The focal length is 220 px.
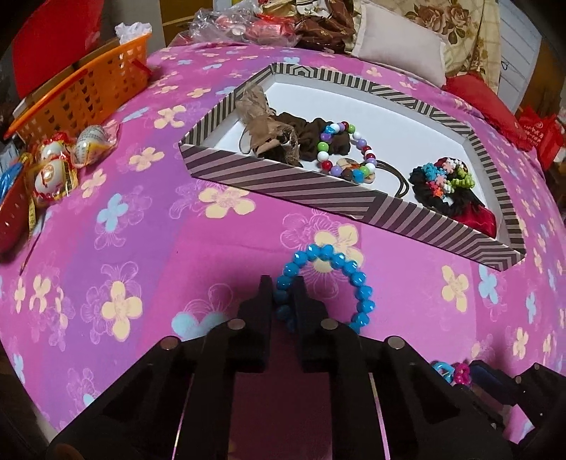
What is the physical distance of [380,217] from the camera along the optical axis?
0.142 metres

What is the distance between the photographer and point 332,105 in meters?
0.246

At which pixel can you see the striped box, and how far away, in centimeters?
(283, 184), 14.7 centimeters

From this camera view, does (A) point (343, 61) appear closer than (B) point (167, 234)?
No

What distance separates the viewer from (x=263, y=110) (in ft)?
0.566

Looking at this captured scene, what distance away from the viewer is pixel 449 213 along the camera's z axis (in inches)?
6.09

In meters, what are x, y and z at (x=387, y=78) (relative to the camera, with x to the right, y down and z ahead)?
(0.250, -0.355, 0.365)

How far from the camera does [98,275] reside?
0.406 feet

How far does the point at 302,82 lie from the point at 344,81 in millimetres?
63

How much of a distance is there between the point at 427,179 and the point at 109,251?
28.2 cm

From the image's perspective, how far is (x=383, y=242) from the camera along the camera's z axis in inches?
5.82

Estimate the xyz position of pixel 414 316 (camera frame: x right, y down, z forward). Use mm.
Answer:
(92, 57, 120)

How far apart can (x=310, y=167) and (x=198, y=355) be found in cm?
16.1

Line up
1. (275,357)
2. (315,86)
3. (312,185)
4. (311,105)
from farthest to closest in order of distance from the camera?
(315,86), (311,105), (312,185), (275,357)

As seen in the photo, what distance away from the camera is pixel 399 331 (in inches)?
4.51

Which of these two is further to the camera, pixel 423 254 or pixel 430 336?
pixel 423 254

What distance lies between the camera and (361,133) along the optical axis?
0.706ft

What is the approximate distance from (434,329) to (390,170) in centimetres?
14.6

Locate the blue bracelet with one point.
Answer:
(329, 280)
